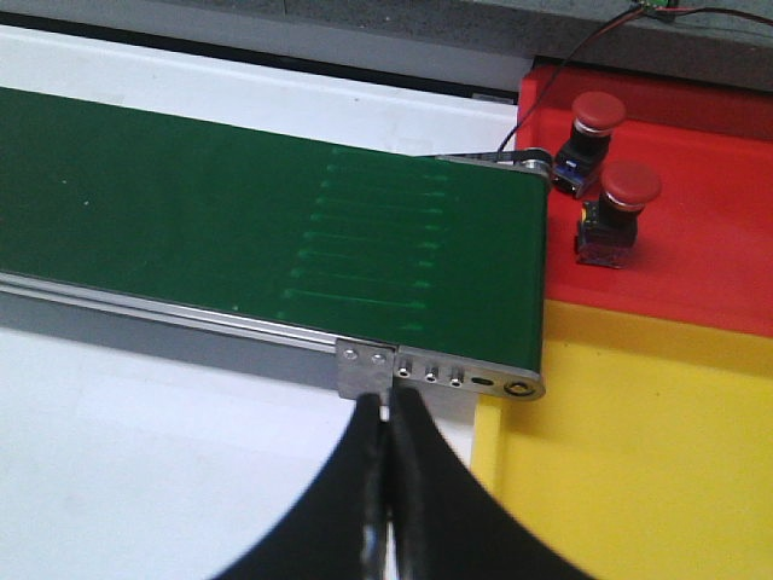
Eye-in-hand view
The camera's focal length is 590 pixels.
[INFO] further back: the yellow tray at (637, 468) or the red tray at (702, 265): the red tray
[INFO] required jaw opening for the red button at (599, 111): 36 millimetres
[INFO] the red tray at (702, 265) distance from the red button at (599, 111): 139 millimetres
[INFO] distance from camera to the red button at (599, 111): 430 millimetres
